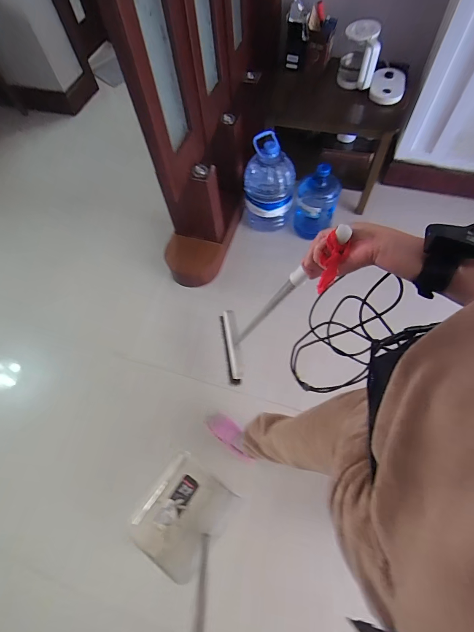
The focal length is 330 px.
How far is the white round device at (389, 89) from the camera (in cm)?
140.1
